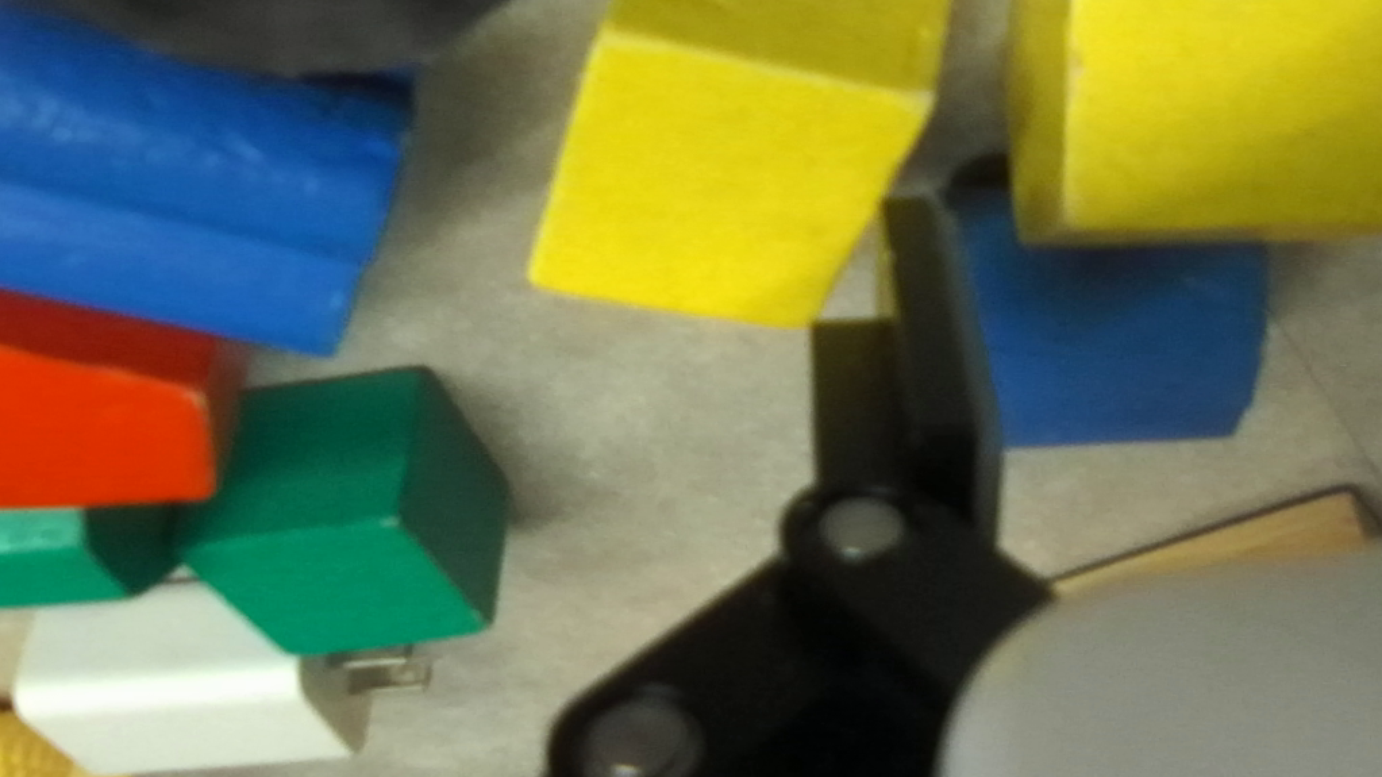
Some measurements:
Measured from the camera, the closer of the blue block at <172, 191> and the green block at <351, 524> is the blue block.
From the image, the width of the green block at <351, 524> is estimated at 2in.
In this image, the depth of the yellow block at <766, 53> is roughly 5in.
